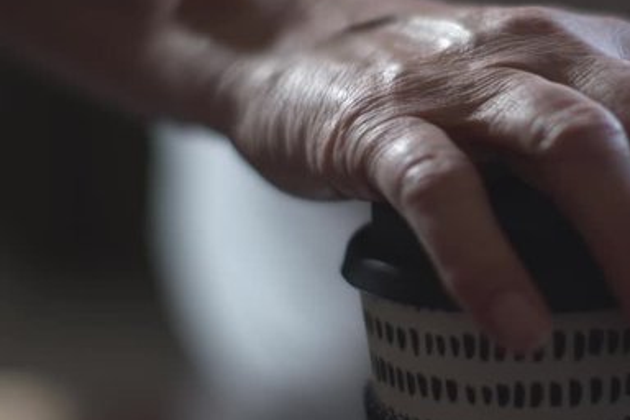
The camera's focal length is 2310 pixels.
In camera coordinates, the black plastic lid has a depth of 59.4 cm.
